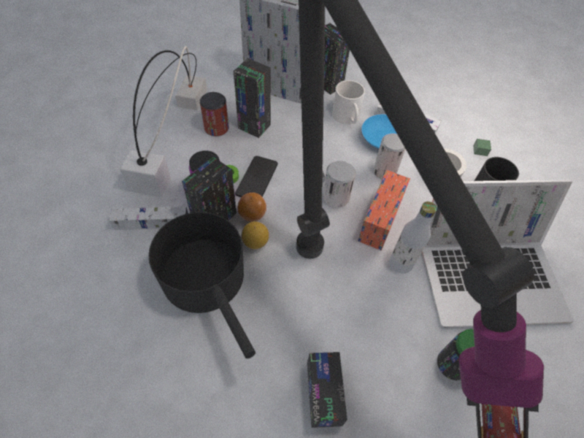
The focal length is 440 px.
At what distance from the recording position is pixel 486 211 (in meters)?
1.033

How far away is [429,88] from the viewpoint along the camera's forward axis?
1460mm

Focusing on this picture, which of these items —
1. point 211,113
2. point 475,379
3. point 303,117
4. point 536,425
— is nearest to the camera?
point 475,379

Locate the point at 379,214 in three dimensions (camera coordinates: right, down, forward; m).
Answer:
(0.207, -0.011, 1.046)

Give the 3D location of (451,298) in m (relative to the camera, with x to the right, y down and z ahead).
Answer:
(0.368, 0.185, 1.017)

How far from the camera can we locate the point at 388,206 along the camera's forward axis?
3.474 ft

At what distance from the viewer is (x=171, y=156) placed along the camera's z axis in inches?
49.08

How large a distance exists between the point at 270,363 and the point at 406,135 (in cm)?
59.6

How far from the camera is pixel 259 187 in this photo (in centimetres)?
118.5

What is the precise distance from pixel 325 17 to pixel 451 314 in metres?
1.213

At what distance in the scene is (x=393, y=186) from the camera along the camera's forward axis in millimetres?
1096

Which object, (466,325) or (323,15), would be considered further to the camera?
(466,325)

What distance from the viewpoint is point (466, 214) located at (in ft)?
1.668

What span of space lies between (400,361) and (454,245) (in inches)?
13.07

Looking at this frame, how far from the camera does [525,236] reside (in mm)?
1091

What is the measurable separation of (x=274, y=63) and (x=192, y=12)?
0.574 m

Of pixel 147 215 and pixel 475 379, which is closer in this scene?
pixel 475 379
